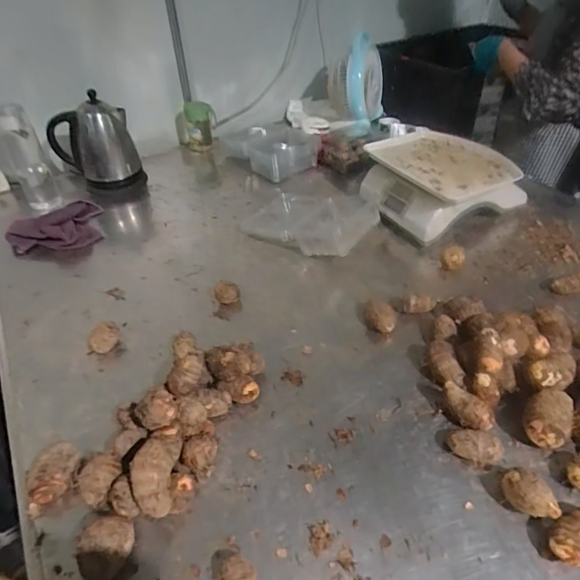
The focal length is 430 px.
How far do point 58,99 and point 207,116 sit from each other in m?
0.346

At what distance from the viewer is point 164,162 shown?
4.006 ft

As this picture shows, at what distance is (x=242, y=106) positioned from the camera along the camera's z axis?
1.378 m

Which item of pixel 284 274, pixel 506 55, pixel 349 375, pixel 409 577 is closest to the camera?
pixel 409 577

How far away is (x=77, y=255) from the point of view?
91.1 cm

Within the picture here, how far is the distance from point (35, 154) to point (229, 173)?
454mm

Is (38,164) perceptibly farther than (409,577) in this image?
Yes

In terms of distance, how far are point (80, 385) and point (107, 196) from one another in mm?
586

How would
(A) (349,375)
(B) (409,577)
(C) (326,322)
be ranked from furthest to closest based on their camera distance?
(C) (326,322) → (A) (349,375) → (B) (409,577)

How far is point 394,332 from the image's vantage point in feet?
2.393

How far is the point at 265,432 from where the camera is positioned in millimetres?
594

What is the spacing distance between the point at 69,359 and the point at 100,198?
53.1 cm

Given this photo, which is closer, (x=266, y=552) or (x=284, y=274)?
(x=266, y=552)

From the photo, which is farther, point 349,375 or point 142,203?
point 142,203

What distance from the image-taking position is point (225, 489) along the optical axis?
0.536 metres

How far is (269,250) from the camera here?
0.889 metres

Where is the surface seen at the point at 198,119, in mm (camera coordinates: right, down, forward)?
(-244, -455, 1149)

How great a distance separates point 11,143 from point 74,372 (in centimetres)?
62.5

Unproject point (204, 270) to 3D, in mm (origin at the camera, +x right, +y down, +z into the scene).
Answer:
(-171, -38, 865)

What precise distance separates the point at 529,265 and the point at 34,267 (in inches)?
39.29

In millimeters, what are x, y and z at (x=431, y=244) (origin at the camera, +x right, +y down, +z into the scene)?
(293, -95, 893)

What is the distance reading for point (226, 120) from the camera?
1322 mm

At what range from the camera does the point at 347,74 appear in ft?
4.134
